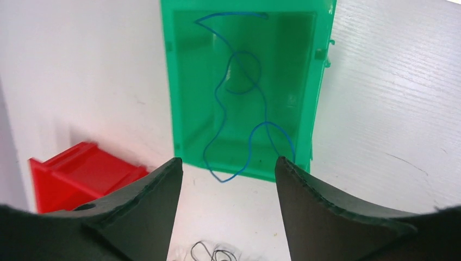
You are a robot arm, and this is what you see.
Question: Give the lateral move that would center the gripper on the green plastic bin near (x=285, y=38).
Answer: 59 mm right

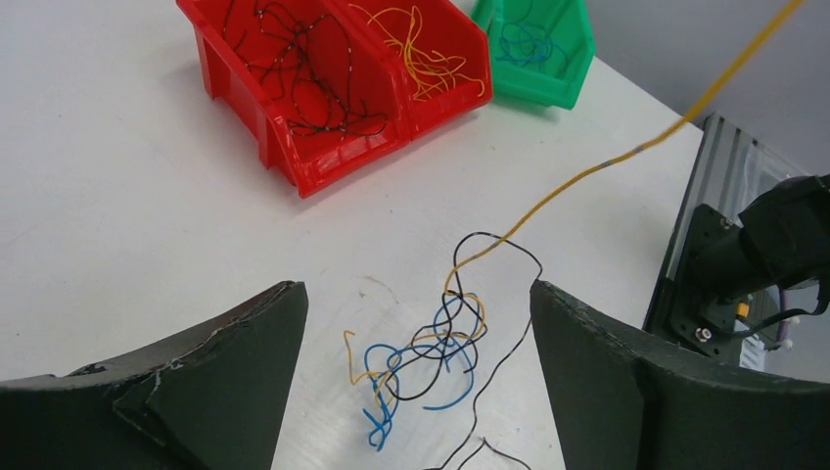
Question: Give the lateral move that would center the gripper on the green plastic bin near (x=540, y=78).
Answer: 133 mm right

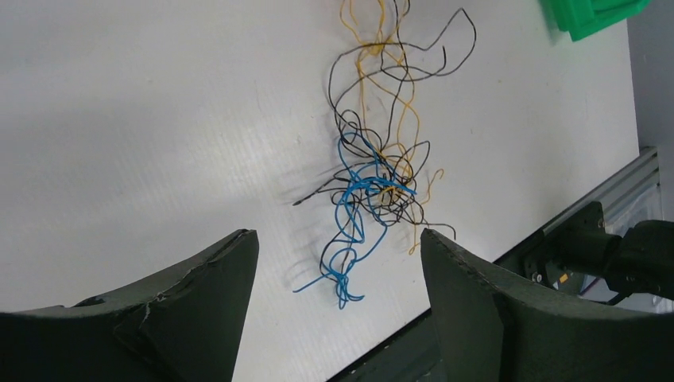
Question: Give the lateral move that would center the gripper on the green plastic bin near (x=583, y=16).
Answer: 288 mm right

